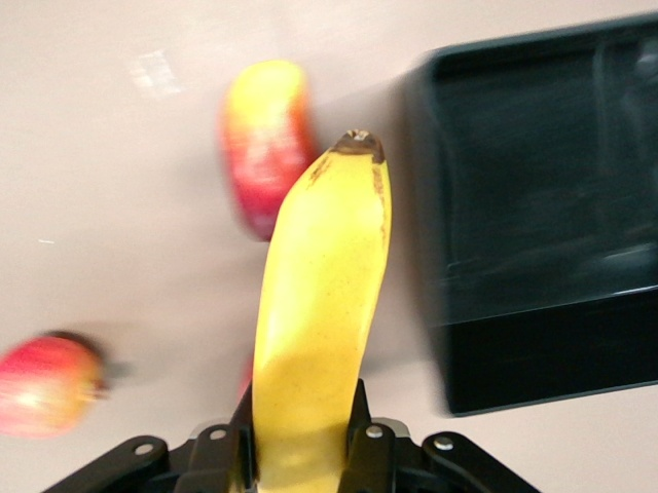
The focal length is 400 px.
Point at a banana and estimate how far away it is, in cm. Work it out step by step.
Position in the image: (327, 256)
Opposite edges: (260, 301), (370, 323)
Size in the image = sqrt((370 - 260)^2 + (323 - 301)^2) = 112 px
Real size: about 3.6 cm
Distance from the camera = focal length * real size / size in the image = 400 * 3.6 / 112 = 12.9 cm
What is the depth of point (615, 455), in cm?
46.1
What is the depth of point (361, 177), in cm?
12.4
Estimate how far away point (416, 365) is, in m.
0.394
